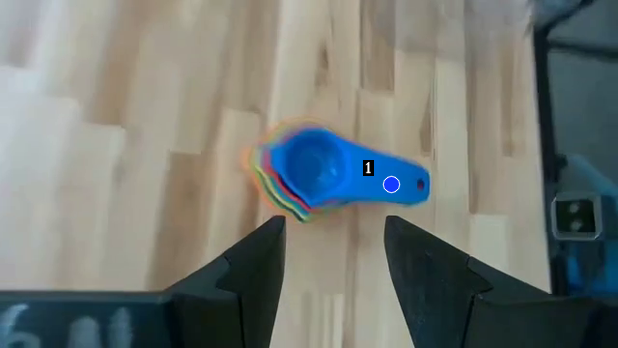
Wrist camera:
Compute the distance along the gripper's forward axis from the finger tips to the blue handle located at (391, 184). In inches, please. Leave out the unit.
6

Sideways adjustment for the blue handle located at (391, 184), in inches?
right: 2

